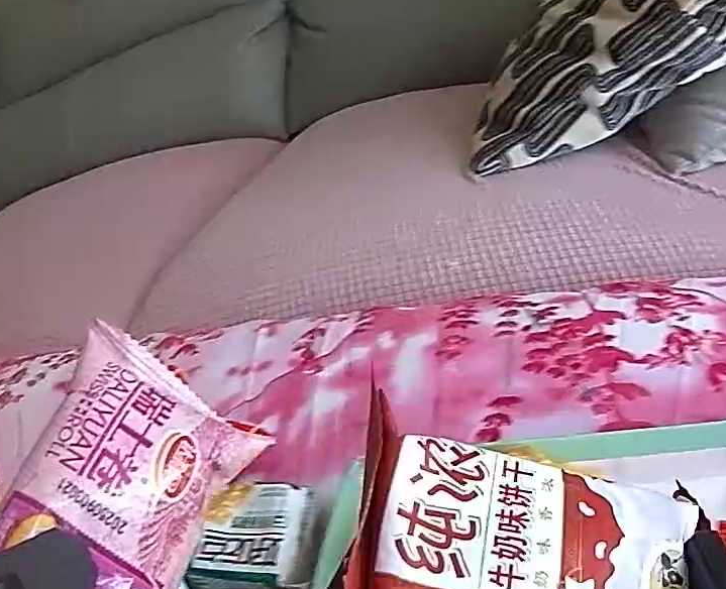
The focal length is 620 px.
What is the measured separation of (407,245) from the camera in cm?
48.3

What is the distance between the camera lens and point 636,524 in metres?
0.10

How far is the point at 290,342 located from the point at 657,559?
0.34 metres

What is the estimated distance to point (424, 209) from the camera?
0.51m

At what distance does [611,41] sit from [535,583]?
1.520ft

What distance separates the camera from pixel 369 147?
0.69m

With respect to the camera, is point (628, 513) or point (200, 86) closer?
point (628, 513)

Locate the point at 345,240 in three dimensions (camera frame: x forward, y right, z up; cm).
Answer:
(51.2, -1.5, 4.4)

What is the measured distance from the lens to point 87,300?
25.14 inches

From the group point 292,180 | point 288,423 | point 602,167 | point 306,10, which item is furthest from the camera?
point 306,10

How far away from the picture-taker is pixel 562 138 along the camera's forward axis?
1.624 feet

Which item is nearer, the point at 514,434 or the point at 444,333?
the point at 514,434

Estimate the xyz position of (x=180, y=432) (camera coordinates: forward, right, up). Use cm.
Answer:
(15.6, -4.9, -3.4)

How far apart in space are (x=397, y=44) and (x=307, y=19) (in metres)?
0.17

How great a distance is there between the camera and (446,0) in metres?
0.87

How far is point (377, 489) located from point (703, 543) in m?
0.06

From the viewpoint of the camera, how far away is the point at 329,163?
0.68m

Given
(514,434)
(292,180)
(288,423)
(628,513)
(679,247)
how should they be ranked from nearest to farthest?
1. (628,513)
2. (514,434)
3. (288,423)
4. (679,247)
5. (292,180)

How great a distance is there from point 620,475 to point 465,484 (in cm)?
17.2

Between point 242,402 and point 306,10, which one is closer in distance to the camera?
point 242,402

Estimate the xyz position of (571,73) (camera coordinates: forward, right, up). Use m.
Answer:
(0.471, 0.160, 0.188)

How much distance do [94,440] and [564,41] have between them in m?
0.48

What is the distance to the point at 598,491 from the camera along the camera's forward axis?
10.6cm
